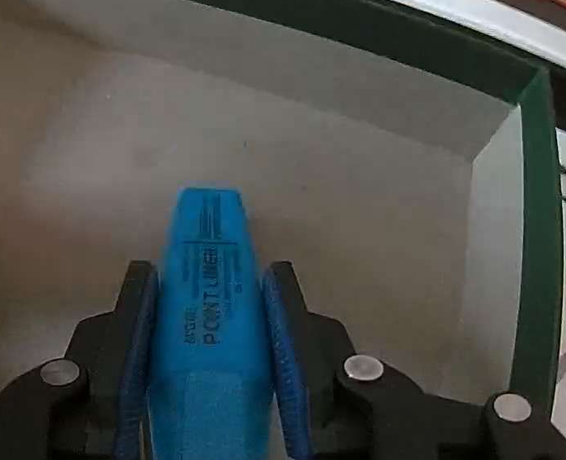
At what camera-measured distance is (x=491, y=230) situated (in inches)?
5.84

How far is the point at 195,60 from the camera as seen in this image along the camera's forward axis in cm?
17.3

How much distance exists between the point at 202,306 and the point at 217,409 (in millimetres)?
25

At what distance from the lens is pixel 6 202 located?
5.89 inches

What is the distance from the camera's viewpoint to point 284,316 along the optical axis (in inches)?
3.93

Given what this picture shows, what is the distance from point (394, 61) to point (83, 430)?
13.9 cm

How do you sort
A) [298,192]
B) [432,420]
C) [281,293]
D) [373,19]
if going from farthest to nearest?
[298,192], [373,19], [281,293], [432,420]

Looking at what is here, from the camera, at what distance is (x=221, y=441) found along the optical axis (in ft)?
0.30

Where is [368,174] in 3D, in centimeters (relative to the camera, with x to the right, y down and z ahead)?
(3.0, -1.9, 17.7)

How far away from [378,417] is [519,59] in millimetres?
123

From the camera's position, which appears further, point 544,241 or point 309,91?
point 309,91

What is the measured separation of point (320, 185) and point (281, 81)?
0.04m

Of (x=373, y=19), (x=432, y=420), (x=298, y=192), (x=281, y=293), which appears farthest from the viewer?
(x=298, y=192)

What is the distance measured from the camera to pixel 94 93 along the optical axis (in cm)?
17.2

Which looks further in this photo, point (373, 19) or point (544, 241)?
point (373, 19)

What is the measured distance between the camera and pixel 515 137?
0.488 feet

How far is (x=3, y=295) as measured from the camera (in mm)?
138

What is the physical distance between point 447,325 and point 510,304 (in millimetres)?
37

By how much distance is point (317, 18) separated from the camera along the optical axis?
15.0 centimetres

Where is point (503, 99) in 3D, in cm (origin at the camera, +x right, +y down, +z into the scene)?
(7.6, -4.1, 15.6)

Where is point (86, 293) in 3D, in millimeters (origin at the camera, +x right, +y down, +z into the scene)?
(-59, 20, 144)

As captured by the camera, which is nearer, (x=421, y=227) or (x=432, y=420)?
(x=432, y=420)

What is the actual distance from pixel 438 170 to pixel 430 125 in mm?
18
